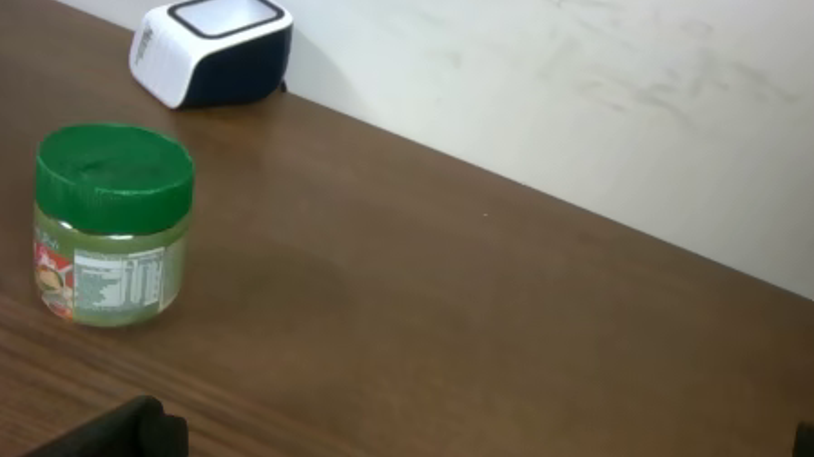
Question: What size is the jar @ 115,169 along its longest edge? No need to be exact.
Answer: Approximately 0.10 metres

